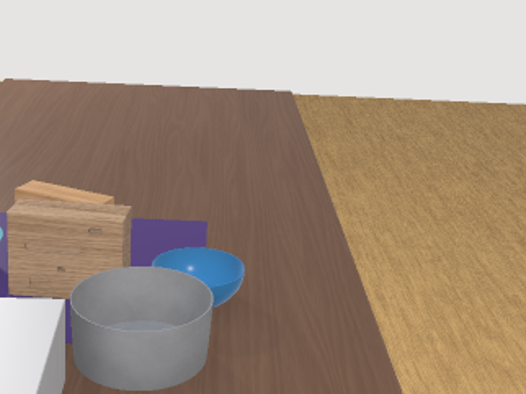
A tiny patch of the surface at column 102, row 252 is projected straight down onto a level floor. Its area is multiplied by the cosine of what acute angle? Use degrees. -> 90
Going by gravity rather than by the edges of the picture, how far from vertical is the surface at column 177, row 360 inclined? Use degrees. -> 4
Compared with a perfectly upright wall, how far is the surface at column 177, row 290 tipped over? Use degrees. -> 3
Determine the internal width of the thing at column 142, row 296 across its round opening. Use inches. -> 5
